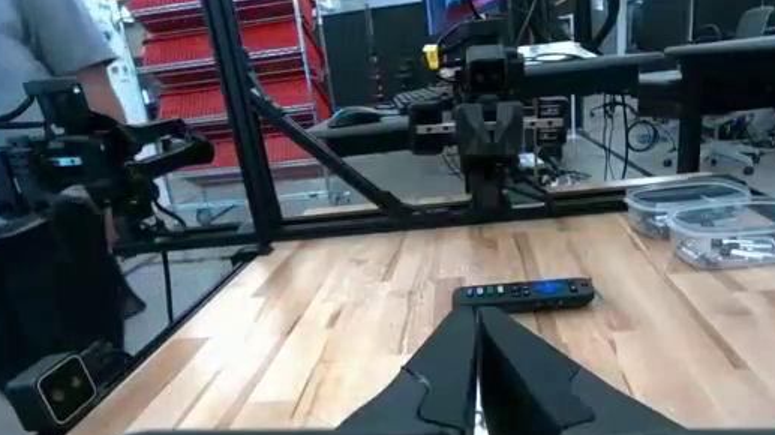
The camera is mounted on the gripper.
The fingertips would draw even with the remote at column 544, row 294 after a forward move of 325 millimeters.
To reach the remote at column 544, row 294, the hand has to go right.
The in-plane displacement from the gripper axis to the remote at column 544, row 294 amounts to 95 millimeters to the right and 153 millimeters down.
